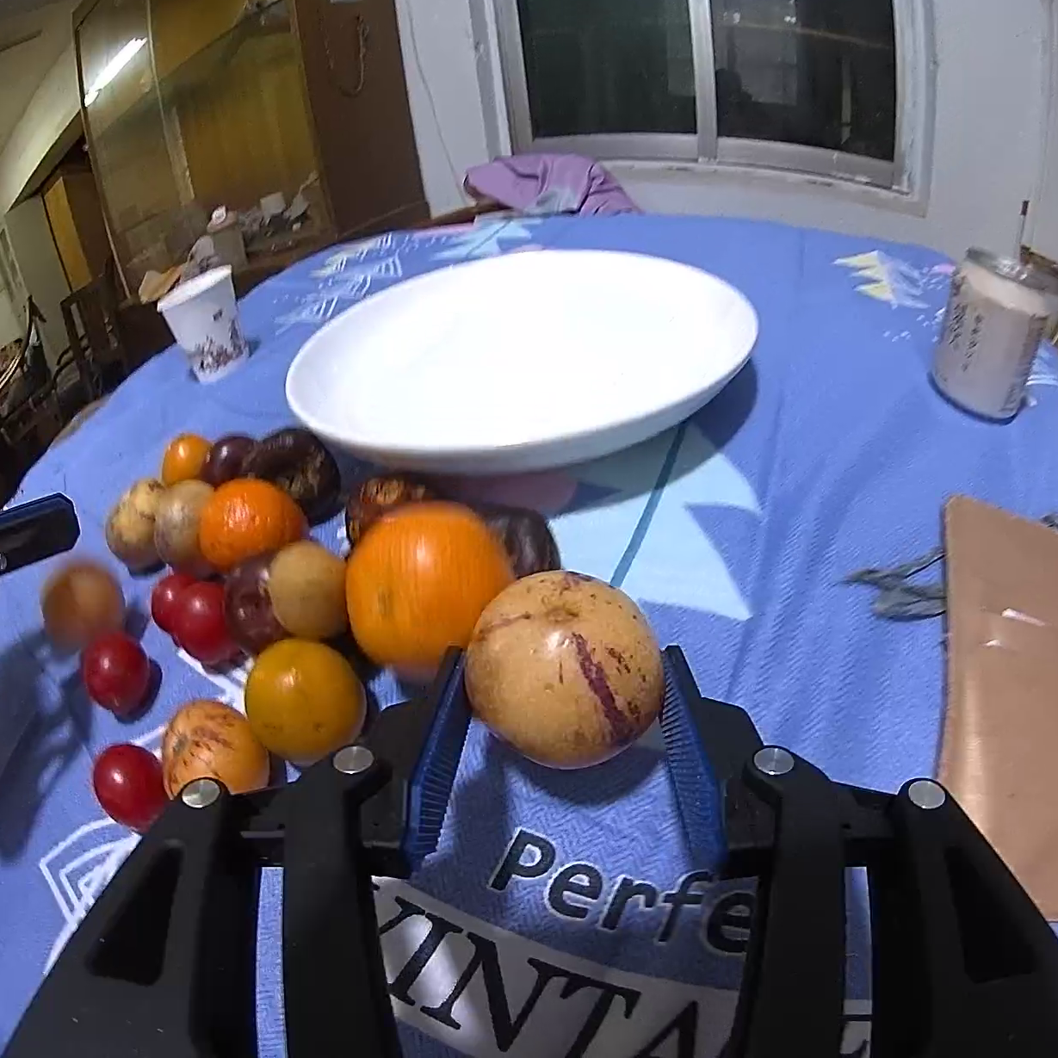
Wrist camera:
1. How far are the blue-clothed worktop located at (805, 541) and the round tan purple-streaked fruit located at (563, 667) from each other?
Roughly 12.7 centimeters.
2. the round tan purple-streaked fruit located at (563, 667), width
Roughly 4.1 centimeters.
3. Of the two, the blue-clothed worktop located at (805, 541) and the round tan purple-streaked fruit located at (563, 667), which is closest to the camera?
The round tan purple-streaked fruit.
